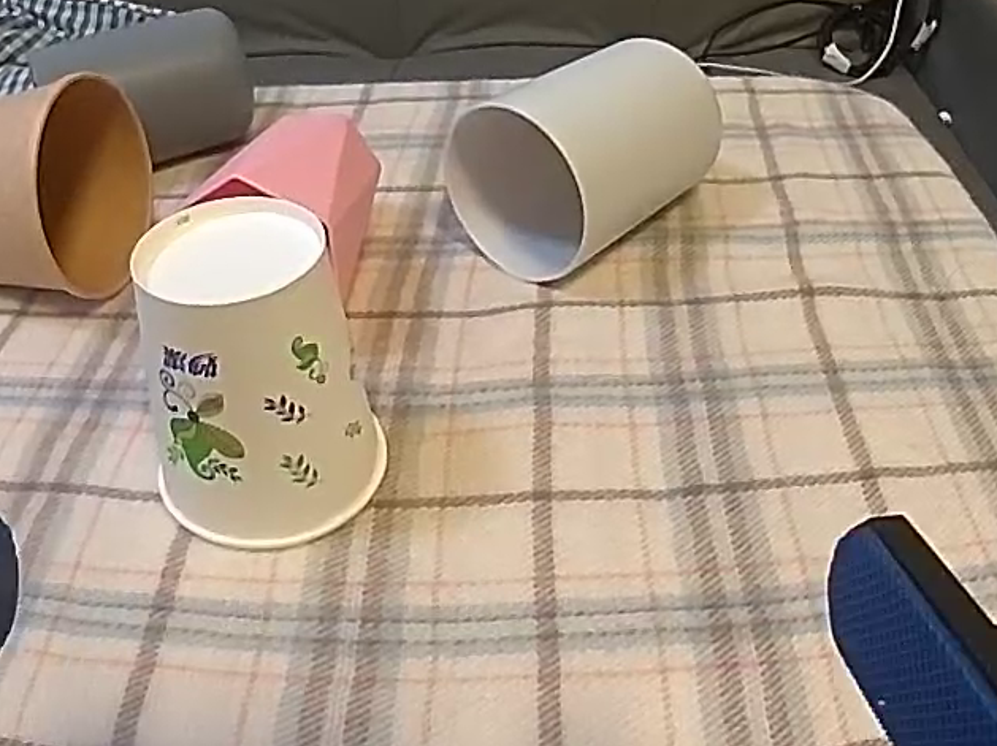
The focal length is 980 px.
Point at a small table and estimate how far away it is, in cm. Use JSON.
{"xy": [745, 596], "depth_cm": 23.8}
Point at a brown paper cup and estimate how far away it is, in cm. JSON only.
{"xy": [0, 208], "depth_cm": 33.3}
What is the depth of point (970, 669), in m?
0.073
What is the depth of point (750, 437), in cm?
29.0
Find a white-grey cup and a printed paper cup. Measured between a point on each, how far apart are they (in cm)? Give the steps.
White-grey cup: pixel (587, 152), depth ~ 33.5 cm
Printed paper cup: pixel (262, 390), depth ~ 24.3 cm
Difference across the image ~ 11.8 cm
Depth difference = 33.5 - 24.3 = 9.2 cm
Distance = sqrt(difference across the image**2 + depth difference**2) = sqrt(11.8**2 + 9.2**2) = 15.0 cm
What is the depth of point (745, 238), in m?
0.382
